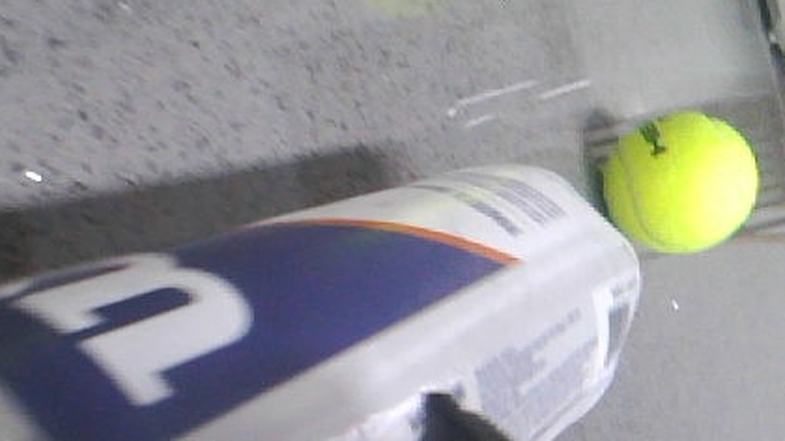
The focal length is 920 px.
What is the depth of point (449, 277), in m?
0.16
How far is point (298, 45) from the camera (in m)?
0.26
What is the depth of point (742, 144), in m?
0.42
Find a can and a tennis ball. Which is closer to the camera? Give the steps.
Can: at (195, 413), depth ≈ 10.4 cm
Tennis ball: at (681, 176), depth ≈ 40.3 cm
Compare the depths: 10.4 < 40.3
Closer: can
